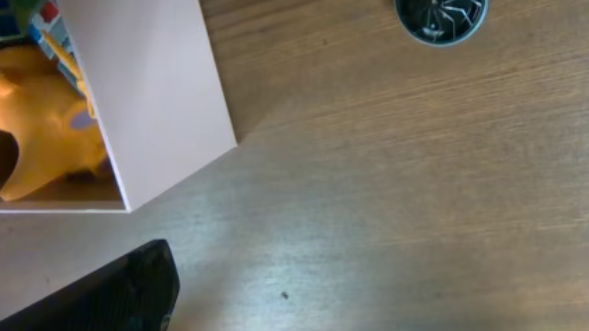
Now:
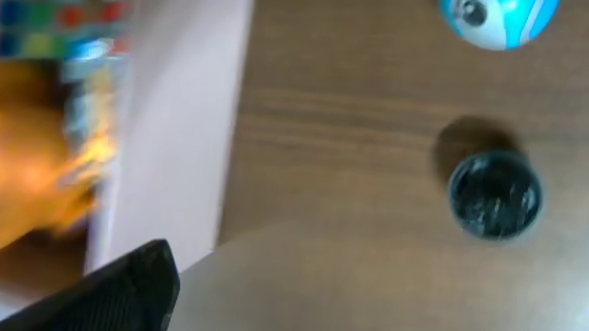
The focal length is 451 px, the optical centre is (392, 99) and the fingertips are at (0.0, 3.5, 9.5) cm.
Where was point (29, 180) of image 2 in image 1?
[53, 126]
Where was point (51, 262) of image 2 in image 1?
[100, 187]
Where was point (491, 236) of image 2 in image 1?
[447, 37]
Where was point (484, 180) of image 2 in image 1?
out of view
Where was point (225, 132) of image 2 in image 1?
[204, 37]
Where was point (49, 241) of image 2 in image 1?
[89, 176]
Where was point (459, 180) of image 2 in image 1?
out of view
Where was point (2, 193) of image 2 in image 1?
[36, 141]
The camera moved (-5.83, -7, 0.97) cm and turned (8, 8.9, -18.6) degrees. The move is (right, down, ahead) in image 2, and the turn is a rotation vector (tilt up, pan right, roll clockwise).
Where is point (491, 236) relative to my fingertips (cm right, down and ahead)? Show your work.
In image 1: (447, 37)
Lens distortion: small
Without the rotation = (447, 37) rotated by (-8, -8.9, 18.6) degrees = (384, 109)
Shift in y = 109 - 236 = -127 px
Pixels from centre = 109 - 99 = 10 px
Depth = (focal length * move down - pixels from centre * move ahead) / shift = (451 * (-7) - 10 * 0.97) / (-127) = (-3157 - 9.7) / (-127) = -3166.7 / (-127) = 24.9 cm
Right of the camera = (x - centre x) * depth / focal length = (491 - 392) * 24.9 / 451 = 5.5 cm
Down from the camera = (y - centre y) * depth / focal length = (236 - 99) * 24.9 / 451 = 7.6 cm
From the fingertips = (right, down, depth) - fingertips = (5.5, 7.6, 24.9) - (0.0, 3.5, 9.5) = (5.5, 4.1, 15.4) cm
Between the fingers? no
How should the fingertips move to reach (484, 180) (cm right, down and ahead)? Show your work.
In image 1: out of view, so can't triangulate
Depth by eye ≈ 24.7 cm
Right of the camera = (x - centre x) * depth / focal length = (484 - 392) * 24.7 / 451 = 5.0 cm
Down from the camera = (y - centre y) * depth / focal length = (180 - 99) * 24.7 / 451 = 4.4 cm
From the fingertips = (right, down, depth) - fingertips = (5.0, 4.4, 24.7) - (0.0, 3.5, 9.5) = (5.0, 0.9, 15.2) cm
Between the fingers? no
